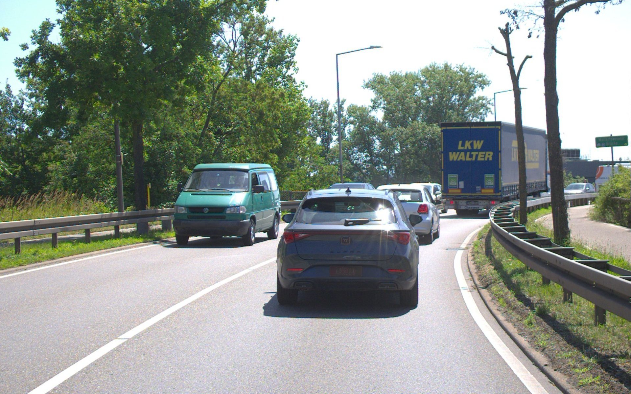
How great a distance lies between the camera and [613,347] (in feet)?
31.0

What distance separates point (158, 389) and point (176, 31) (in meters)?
22.1

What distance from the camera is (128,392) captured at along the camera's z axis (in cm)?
818

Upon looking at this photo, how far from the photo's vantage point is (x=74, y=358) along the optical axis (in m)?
9.75

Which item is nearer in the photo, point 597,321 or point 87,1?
point 597,321

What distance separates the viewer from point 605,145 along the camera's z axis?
35.4 m

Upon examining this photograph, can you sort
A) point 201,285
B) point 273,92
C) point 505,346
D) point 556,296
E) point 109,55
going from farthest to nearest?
1. point 273,92
2. point 109,55
3. point 201,285
4. point 556,296
5. point 505,346

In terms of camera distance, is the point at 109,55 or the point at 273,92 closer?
the point at 109,55

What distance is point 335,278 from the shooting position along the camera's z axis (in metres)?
12.7

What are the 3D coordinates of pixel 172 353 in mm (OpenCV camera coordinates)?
(-1267, 1432, 10124)

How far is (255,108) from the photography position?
46516 millimetres

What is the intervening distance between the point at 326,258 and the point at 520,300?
248cm

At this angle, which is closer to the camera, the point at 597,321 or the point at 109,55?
the point at 597,321

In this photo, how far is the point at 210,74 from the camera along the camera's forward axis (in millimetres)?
32097

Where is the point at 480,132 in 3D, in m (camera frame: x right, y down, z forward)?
(6.97, -2.50, 46.87)

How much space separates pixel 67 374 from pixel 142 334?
7.63ft

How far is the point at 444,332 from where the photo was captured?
1166 centimetres

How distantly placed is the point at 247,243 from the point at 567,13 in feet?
38.5

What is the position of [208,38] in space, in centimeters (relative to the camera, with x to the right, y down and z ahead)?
(-292, -429, 3139)

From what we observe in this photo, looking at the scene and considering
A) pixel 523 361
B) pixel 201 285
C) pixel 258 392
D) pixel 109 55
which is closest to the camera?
pixel 258 392

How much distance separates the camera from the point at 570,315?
11600mm

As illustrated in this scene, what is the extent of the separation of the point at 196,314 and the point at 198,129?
31163 millimetres

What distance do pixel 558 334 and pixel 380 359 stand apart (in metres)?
1.82
